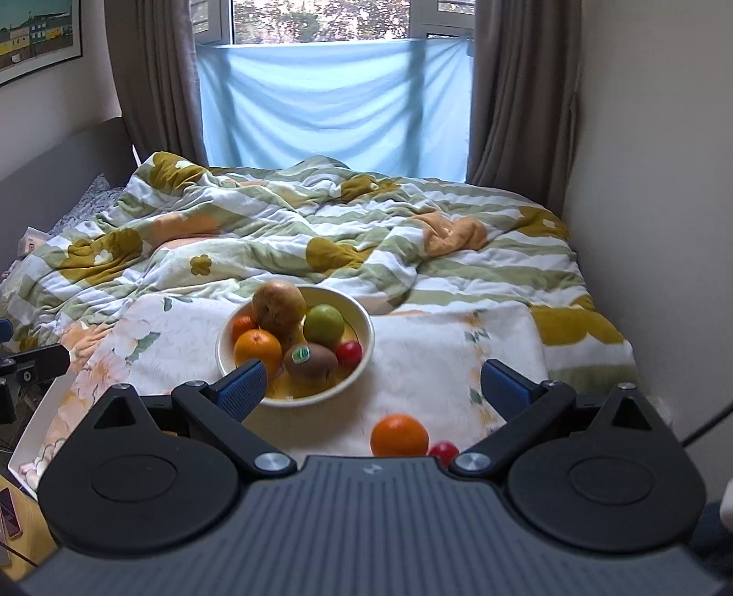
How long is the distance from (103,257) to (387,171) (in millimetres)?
1253

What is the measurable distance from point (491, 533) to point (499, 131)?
141.7cm

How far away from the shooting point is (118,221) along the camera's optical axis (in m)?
0.957

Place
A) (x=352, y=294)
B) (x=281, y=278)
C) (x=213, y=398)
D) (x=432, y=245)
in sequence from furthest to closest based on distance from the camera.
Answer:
(x=432, y=245), (x=281, y=278), (x=352, y=294), (x=213, y=398)

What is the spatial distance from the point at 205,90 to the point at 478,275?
1.493 metres

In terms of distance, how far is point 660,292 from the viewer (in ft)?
2.050

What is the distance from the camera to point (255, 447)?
61 mm

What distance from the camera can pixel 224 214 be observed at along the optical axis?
970mm

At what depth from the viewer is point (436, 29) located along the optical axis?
1.140 m

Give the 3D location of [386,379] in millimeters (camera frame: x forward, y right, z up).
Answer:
(392, 18, -115)

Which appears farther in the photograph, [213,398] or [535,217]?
[535,217]

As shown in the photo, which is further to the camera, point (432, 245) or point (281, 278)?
point (432, 245)

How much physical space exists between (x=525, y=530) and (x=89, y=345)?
95.2 cm

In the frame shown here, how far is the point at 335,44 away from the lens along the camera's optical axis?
1219 millimetres

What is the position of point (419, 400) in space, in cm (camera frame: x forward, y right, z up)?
(36.9, 5.5, -13.5)

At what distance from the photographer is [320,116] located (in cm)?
142.9

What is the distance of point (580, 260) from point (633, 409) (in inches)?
49.06

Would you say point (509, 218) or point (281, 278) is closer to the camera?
point (281, 278)

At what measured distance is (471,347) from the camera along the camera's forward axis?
0.430 m

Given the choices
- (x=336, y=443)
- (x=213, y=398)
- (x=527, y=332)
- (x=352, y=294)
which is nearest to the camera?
(x=213, y=398)

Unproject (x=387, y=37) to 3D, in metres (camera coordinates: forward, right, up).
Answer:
(1.207, 0.073, 1.055)

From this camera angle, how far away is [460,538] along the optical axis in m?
0.038

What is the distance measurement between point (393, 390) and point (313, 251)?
0.534 metres
